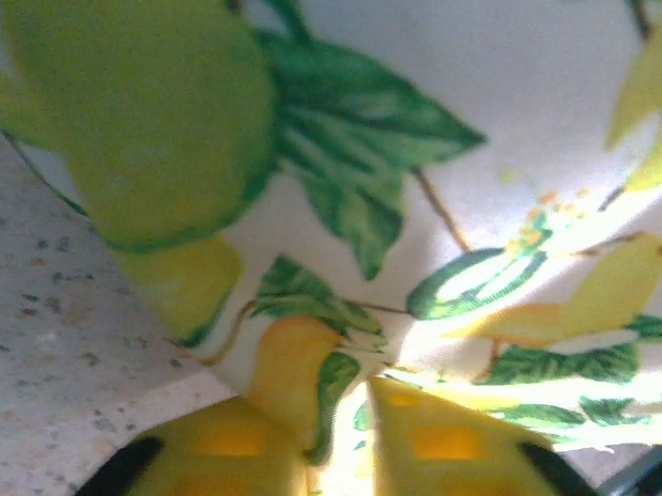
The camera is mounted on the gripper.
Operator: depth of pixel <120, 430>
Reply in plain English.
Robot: 9.6 cm, roughly.
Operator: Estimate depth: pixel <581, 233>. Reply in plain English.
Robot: Depth: 6.8 cm.
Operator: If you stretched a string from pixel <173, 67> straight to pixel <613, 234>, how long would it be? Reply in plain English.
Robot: Looks like 7.2 cm.
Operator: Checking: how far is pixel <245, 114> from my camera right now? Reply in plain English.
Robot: Close to 5.4 cm.
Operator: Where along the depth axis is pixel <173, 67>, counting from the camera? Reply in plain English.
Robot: Its depth is about 5.2 cm.
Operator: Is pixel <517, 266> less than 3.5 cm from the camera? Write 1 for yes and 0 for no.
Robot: 0
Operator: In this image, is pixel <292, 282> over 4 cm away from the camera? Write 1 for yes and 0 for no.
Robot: 1
